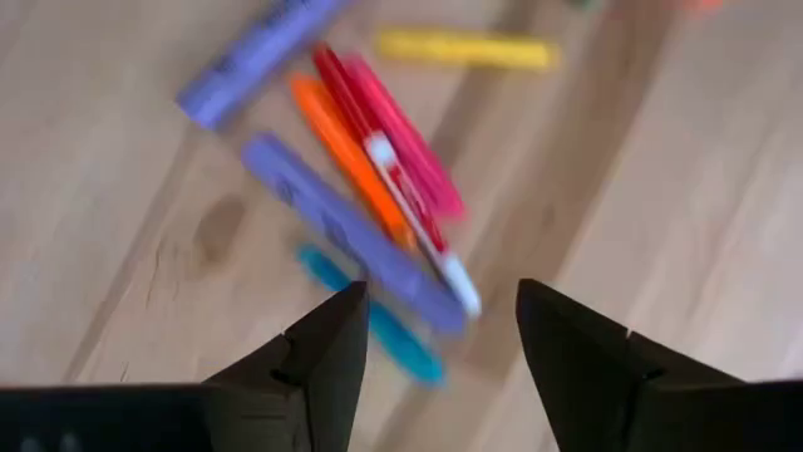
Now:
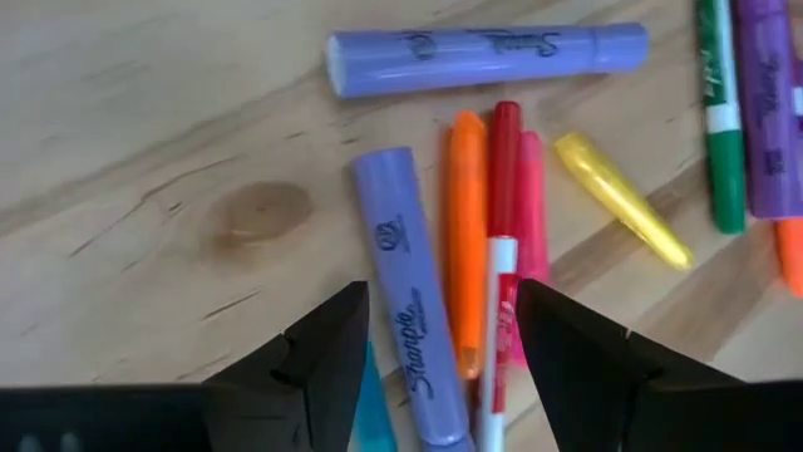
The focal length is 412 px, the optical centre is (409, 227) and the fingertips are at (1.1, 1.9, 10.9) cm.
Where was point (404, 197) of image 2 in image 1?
[279, 161]
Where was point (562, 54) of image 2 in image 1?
out of view
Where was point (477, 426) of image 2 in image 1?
[441, 274]
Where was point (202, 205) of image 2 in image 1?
[188, 241]
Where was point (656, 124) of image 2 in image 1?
out of view
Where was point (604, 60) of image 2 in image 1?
out of view
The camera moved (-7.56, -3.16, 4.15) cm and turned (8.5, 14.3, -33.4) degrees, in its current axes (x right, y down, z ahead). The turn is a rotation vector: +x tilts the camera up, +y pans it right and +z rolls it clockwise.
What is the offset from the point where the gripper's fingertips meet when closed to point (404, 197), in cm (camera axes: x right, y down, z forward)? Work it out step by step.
In image 1: (279, 161)
Lens distortion: small
With the camera's turn undone = (279, 161) rotated by (-8.5, -14.3, 33.4) degrees = (213, 120)
Parallax in x = 213 - 404 = -191 px
Pixels from centre = 213 - 409 = -196 px
Depth = (focal length * move right - pixels from centre * move ahead) / parallax = (412 * (-7.56) - (-196) * 4.15) / (-191) = (-3114.72 - (-813.4)) / (-191) = -2301.32 / (-191) = 12.0 cm
Right of the camera = (x - centre x) * depth / focal length = (404 - 409) * 12.0 / 412 = -0.1 cm
Down from the camera = (y - centre y) * depth / focal length = (197 - 227) * 12.0 / 412 = -0.9 cm
Offset = (right, down, depth) - fingertips = (-0.1, -0.9, 12.0) - (1.1, 1.9, 10.9) = (-1.2, -2.8, 1.1) cm
Would closing now pinch that exact spot? no
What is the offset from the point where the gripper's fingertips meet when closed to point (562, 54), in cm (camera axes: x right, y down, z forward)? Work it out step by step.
In image 1: out of view, so can't triangulate
Depth by eye ≈ 14.0 cm
Right of the camera = (x - centre x) * depth / focal length = (562 - 409) * 14.0 / 412 = 5.2 cm
Down from the camera = (y - centre y) * depth / focal length = (54 - 227) * 14.0 / 412 = -5.9 cm
Offset = (right, down, depth) - fingertips = (5.2, -5.9, 14.0) - (1.1, 1.9, 10.9) = (4.1, -7.8, 3.1) cm
Would closing now pinch that exact spot? no
